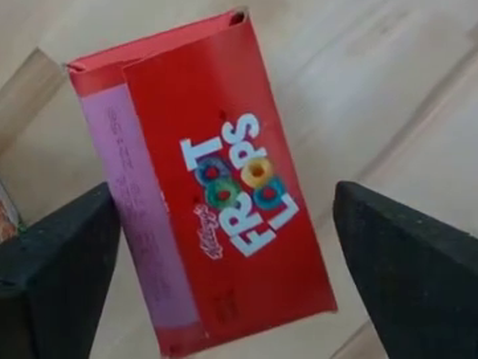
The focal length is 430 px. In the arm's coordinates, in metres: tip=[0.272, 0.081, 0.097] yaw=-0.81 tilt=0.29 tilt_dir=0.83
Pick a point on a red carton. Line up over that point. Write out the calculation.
Red carton: pixel (207, 219)
Spot straight below the gripper: (230, 199)
Error right in the image ≈ -0.006 m
Error up in the image ≈ -0.001 m
Image right, in the arm's axes = (cos(yaw), sin(yaw)) = (cos(-0.81), sin(-0.81)) = (0.689, -0.724)
Image up, in the arm's axes = (-sin(yaw), cos(yaw)) = (0.724, 0.689)
Move = error right × image right + error up × image up = -0.006 × (0.689, -0.724) + (-0.001) × (0.724, 0.689) = (-0.005, 0.004) m
Target = tip + move = (0.272, 0.081) + (-0.005, 0.004) = (0.267, 0.085) m
Distance to move = √((-0.005)² + 0.004²) = 0.006 m
Already lined up (within 0.02 m)? 0.006 < 0.02, so yes
